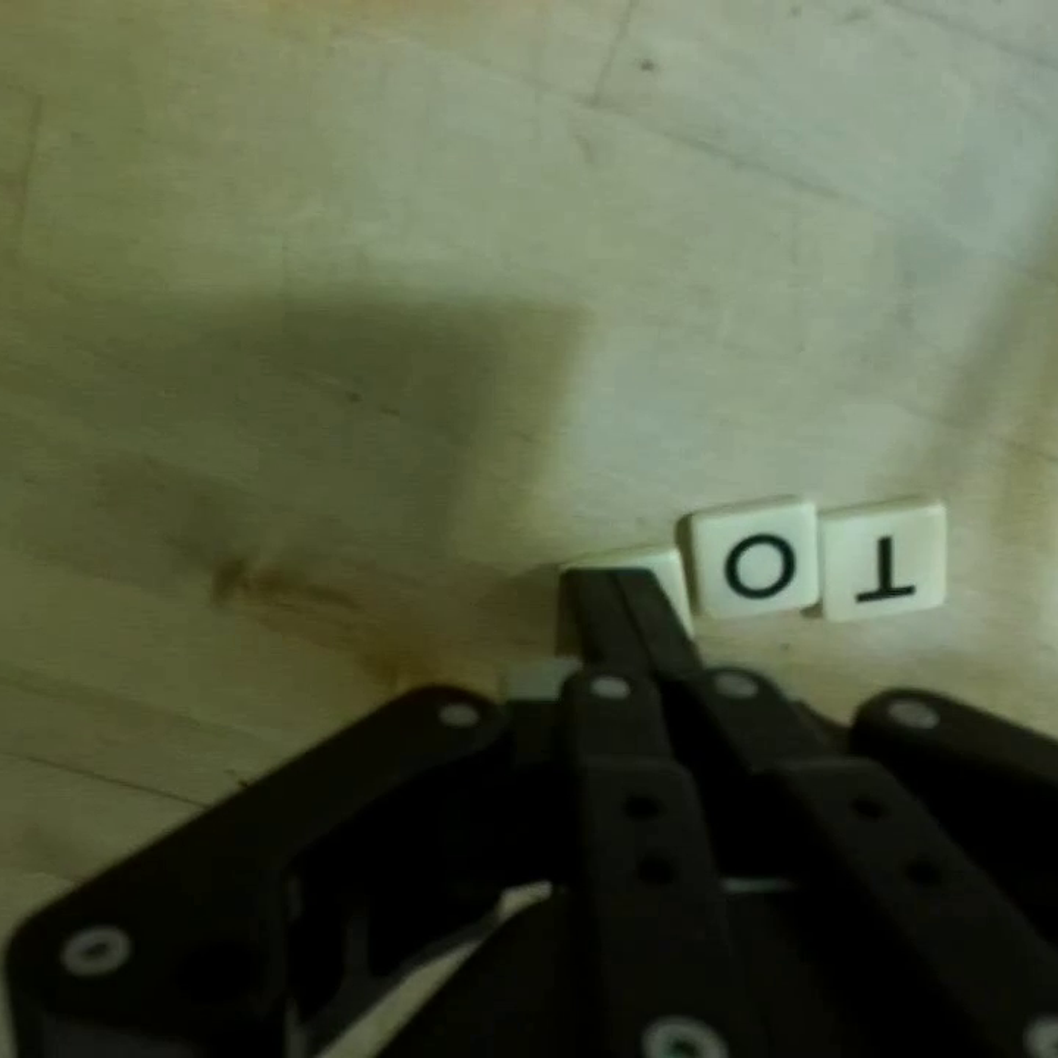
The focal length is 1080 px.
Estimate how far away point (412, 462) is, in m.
0.166
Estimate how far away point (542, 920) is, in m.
0.091
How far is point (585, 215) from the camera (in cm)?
14.8
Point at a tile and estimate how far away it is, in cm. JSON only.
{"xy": [756, 538], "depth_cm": 16.8}
